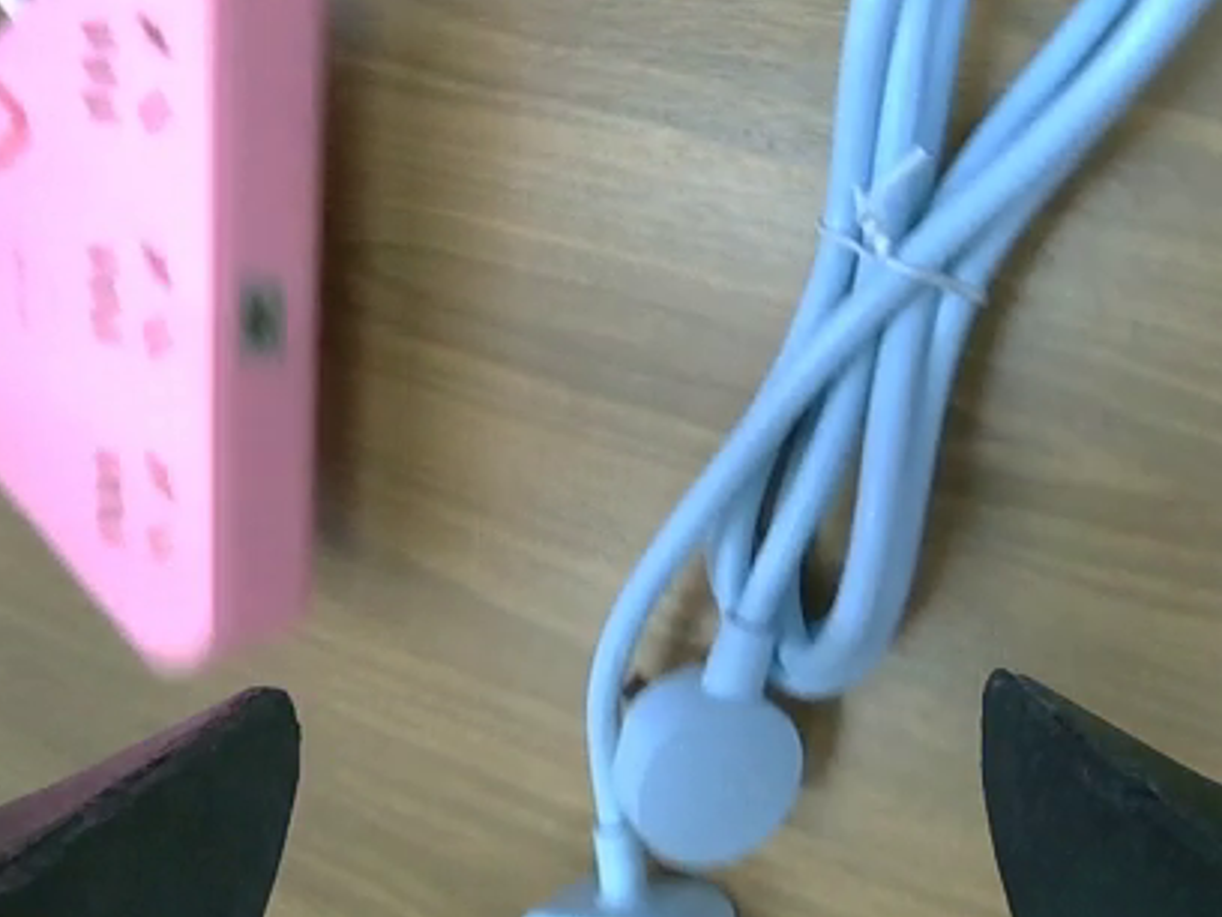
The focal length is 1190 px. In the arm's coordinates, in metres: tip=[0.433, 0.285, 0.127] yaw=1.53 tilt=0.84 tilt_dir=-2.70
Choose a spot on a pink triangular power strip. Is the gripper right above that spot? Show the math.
Pink triangular power strip: at (82, 256)
Spot straight below the gripper: (836, 606)
Offset right in the picture ≈ -0.142 m
Offset up in the picture ≈ 0.066 m
Picture right, in the arm's axes = (cos(yaw), sin(yaw)) = (cos(1.53), sin(1.53)) = (0.041, 0.999)
Picture up, in the arm's axes = (-sin(yaw), cos(yaw)) = (-0.999, 0.041)
Move = offset right · picture right + offset up · picture up = -0.142 · (0.041, 0.999) + 0.066 · (-0.999, 0.041) = (-0.072, -0.139) m
Goal = tip + move = (0.433, 0.285) + (-0.072, -0.139) = (0.361, 0.146) m
Distance to move = √((-0.072)² + (-0.139)²) = 0.157 m
Lined up (within 0.02 m)? 0.157 ≥ 0.02, so no
